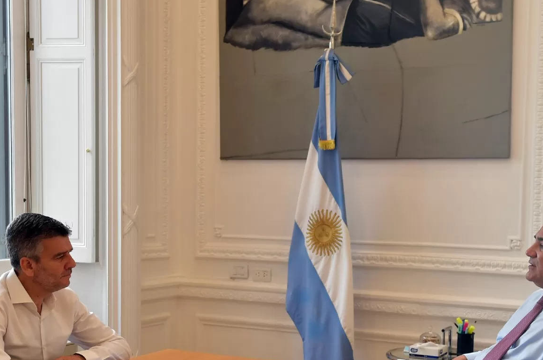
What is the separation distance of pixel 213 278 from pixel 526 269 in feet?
6.55

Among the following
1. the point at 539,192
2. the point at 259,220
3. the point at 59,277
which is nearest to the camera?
the point at 59,277

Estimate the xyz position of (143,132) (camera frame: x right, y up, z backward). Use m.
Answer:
(-0.81, 0.30, -4.62)

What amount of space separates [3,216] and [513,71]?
304 centimetres

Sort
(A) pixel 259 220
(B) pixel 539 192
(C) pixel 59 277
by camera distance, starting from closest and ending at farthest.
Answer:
(C) pixel 59 277
(B) pixel 539 192
(A) pixel 259 220

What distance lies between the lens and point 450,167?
4122 mm

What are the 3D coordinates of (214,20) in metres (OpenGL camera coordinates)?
(-0.38, 1.05, -4.81)

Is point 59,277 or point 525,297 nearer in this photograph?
point 59,277

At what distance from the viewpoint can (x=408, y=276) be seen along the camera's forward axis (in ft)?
13.8

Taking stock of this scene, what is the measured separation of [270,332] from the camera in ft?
15.1

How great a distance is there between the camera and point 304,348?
4.17m

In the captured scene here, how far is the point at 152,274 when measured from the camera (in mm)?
4716

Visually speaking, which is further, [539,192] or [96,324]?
[539,192]

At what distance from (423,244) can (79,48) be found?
233cm

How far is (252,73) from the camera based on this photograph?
4673 millimetres

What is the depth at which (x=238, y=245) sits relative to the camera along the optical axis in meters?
4.72

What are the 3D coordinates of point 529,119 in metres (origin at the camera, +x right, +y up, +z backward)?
(1.41, 0.33, -3.93)

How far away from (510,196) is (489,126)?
406 mm

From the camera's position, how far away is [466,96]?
405cm

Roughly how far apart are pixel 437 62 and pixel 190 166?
5.77 feet

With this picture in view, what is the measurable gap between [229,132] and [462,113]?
1504 millimetres

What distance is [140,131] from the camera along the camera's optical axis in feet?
14.7

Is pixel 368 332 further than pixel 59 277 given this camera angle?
Yes
